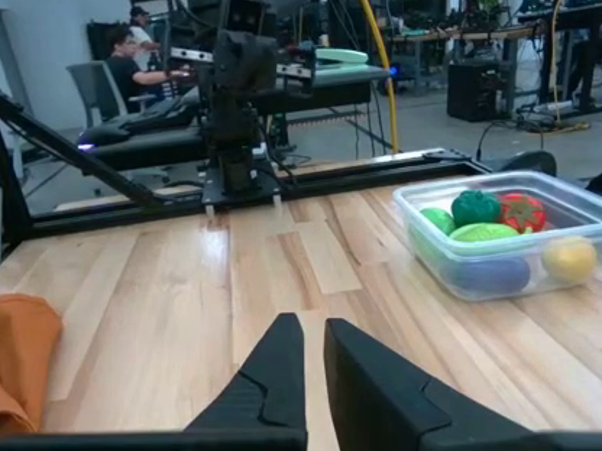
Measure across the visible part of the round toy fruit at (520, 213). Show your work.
Actual span ≈ 4.4 cm
Endpoints: (501, 213), (544, 213)
Span in the image = 544 − 501 = 43 px
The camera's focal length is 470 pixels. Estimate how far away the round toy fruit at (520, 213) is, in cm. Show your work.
Distance from the camera = focal length × actual span / span in the image = 470 × 4.4 / 43 = 48.1 cm
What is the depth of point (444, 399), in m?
0.069
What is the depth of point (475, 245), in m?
0.391
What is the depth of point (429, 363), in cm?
36.7
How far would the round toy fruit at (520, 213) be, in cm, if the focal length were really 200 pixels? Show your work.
Distance from the camera = focal length × actual span / span in the image = 200 × 4.4 / 43 = 20.5 cm
